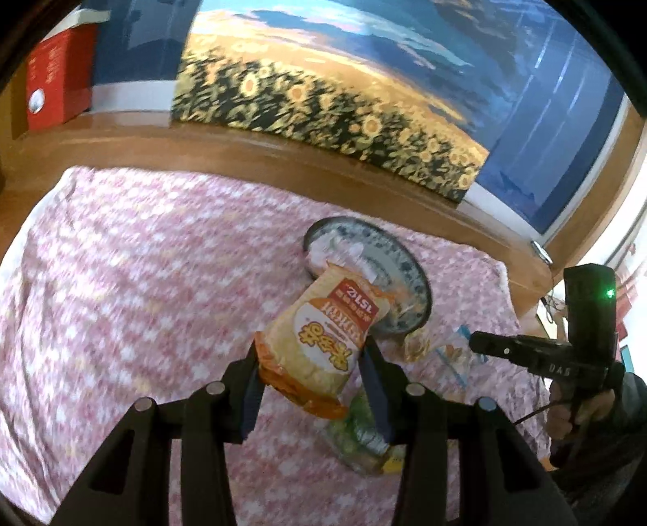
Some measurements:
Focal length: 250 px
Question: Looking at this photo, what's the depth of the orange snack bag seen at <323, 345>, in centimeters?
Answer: Around 9.6 centimeters.

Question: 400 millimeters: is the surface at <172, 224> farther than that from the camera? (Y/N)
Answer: N

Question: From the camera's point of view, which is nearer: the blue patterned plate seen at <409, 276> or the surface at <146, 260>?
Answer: The surface at <146, 260> is closer.

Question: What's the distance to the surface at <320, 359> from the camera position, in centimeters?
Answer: 9.1 centimeters or so.

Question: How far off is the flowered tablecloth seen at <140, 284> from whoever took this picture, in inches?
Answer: That's 7.2 inches.

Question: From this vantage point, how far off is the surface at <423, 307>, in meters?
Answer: Roughly 0.285 meters from the viewpoint.

